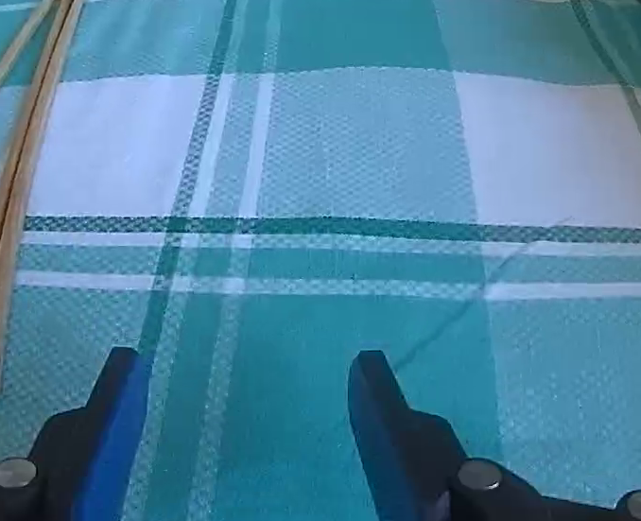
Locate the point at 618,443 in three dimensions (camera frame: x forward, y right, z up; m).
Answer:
(0.140, 0.083, -0.051)

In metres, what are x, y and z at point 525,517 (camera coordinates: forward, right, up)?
(0.073, 0.029, -0.036)

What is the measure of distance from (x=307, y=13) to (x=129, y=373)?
204mm

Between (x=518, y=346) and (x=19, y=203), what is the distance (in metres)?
0.168

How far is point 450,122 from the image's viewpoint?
0.211 m

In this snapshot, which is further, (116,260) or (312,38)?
(312,38)

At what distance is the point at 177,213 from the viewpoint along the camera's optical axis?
0.612 ft

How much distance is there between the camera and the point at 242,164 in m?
0.200

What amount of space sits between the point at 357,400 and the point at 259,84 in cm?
15.2

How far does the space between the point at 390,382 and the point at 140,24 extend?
22.0 cm

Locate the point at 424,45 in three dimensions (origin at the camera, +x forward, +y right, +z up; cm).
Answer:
(23.7, 4.7, 9.2)

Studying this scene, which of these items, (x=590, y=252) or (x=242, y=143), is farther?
(x=242, y=143)

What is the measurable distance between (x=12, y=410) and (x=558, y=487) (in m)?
0.149

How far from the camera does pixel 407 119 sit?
212 mm

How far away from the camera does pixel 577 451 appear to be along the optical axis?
139 millimetres

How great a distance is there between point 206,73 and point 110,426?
0.176 meters

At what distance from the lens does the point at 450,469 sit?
8.4cm

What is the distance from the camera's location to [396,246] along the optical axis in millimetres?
181

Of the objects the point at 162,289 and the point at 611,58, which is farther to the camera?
the point at 611,58

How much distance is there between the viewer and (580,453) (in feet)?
0.457

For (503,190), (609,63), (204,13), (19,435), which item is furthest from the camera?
(204,13)

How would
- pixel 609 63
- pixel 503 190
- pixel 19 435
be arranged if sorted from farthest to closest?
pixel 609 63 → pixel 503 190 → pixel 19 435

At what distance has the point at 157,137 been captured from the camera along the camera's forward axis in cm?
20.7
